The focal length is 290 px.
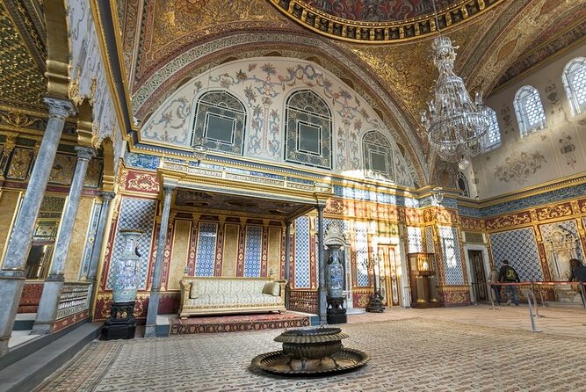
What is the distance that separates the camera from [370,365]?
11.4 ft

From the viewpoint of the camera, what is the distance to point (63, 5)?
300 cm

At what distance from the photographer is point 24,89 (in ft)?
18.3

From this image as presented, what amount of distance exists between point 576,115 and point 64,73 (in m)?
15.7

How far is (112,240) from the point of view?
734 centimetres

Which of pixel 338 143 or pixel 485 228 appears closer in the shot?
pixel 338 143

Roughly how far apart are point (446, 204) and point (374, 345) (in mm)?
9798

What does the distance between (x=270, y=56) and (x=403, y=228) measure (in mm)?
8482

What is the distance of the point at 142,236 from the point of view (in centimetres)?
770

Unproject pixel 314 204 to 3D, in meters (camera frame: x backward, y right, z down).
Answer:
(-7.66, 0.58, 0.22)

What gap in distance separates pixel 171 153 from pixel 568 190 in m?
14.6

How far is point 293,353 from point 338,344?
21.4 inches

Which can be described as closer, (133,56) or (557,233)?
(133,56)

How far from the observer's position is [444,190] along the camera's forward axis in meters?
12.6

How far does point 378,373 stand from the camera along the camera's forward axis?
3.14 m

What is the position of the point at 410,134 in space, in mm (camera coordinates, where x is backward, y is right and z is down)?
(-12477, 5081, -2635)

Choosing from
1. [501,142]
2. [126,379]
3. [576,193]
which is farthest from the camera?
[501,142]

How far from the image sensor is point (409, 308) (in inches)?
432

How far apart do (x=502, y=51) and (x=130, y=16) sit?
12.0 metres

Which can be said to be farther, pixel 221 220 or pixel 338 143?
pixel 338 143

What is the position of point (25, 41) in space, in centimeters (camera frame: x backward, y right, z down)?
(-445, -411, -237)

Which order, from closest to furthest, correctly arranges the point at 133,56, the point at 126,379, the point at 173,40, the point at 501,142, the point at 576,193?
the point at 126,379 < the point at 133,56 < the point at 173,40 < the point at 576,193 < the point at 501,142

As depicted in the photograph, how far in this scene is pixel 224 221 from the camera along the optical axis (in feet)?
28.3
